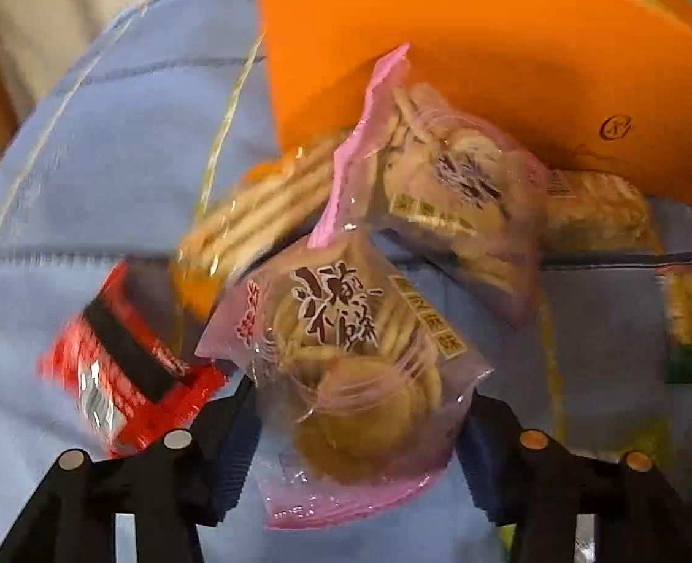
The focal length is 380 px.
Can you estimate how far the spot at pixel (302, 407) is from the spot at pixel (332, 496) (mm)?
26 mm.
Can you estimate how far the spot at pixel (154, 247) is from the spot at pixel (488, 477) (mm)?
171 mm.
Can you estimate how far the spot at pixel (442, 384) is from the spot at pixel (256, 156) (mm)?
153 mm.
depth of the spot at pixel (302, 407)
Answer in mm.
90 mm.
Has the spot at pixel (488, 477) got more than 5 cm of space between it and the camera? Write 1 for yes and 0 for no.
1
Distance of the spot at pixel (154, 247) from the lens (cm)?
16.9 cm.
